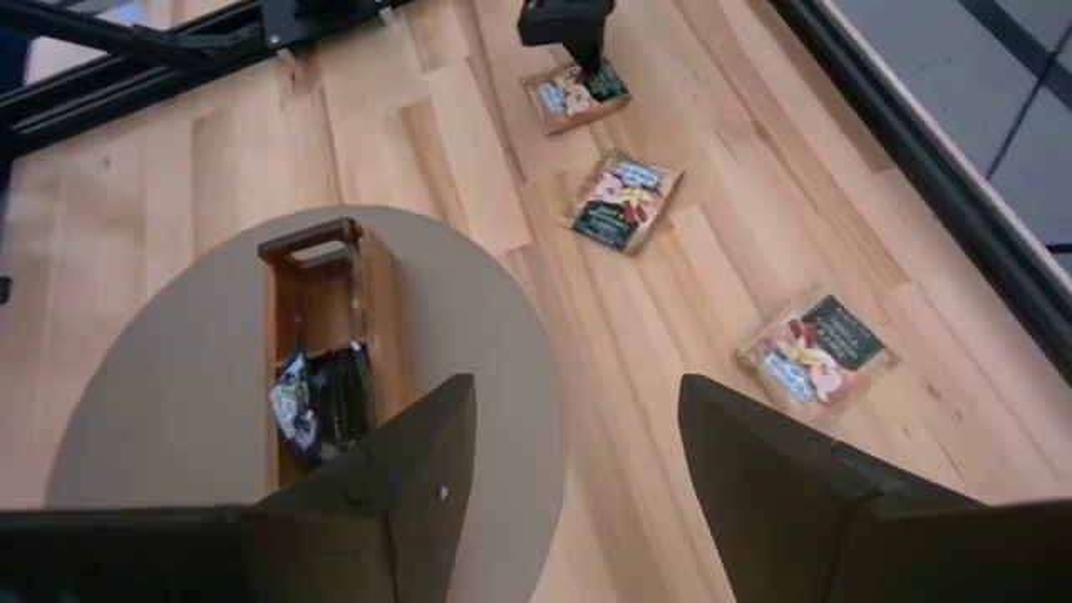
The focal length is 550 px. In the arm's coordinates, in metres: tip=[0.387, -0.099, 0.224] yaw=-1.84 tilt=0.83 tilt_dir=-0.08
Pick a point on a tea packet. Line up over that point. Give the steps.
Tea packet: pixel (623, 195)
Spot straight below the gripper: (629, 508)
Gap right in the picture ≈ 0.011 m
Gap up in the picture ≈ 0.213 m
Picture right, in the arm's axes = (cos(yaw), sin(yaw)) = (cos(-1.84), sin(-1.84)) = (-0.266, -0.964)
Picture up, in the arm's axes = (-sin(yaw), cos(yaw)) = (0.964, -0.266)
Move = gap right · picture right + gap up · picture up = 0.011 · (-0.266, -0.964) + 0.213 · (0.964, -0.266) = (0.202, -0.067) m
New position = tip + move = (0.387, -0.099) + (0.202, -0.067) = (0.589, -0.166) m
Length of the move = √(0.202² + (-0.067)²) = 0.213 m
Lined up before moving (within 0.02 m)? 0.213 ≥ 0.02, so no
